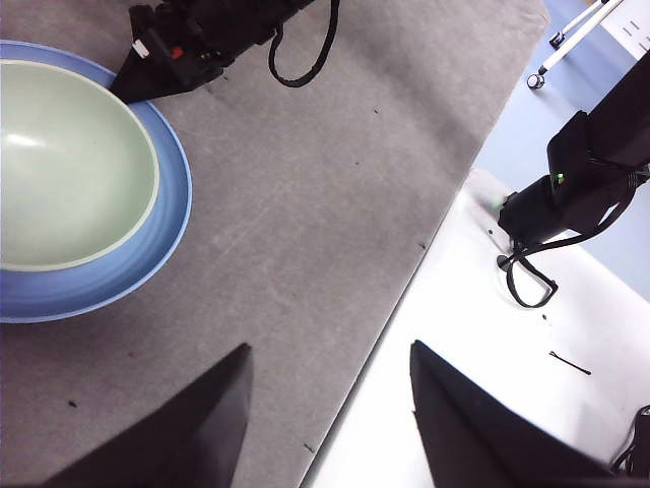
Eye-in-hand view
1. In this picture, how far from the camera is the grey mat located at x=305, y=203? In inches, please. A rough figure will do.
16
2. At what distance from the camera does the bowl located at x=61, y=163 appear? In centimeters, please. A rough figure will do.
33
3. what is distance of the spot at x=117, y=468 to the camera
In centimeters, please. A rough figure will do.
7
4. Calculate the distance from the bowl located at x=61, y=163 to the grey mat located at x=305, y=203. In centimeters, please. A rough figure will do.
19
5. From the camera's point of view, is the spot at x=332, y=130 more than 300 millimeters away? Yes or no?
yes
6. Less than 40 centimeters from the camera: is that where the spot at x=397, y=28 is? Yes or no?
no
